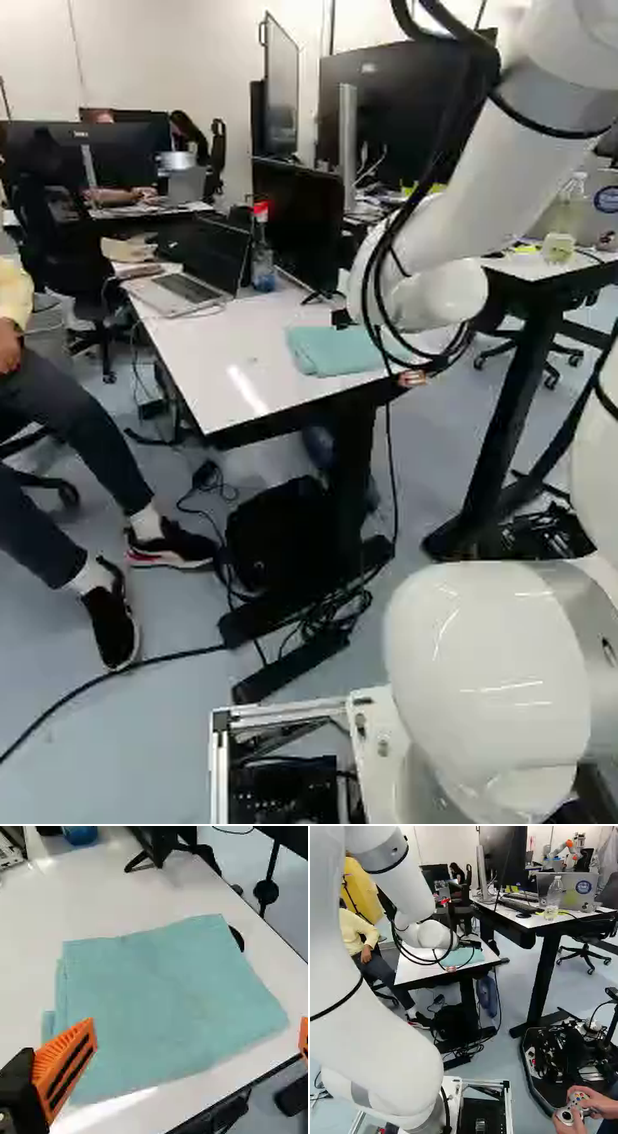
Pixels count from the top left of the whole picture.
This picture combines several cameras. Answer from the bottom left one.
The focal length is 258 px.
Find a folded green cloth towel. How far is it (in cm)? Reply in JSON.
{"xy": [162, 1000], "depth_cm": 31.5}
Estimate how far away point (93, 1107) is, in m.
0.251
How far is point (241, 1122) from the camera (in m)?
0.915
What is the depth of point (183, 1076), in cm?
26.8
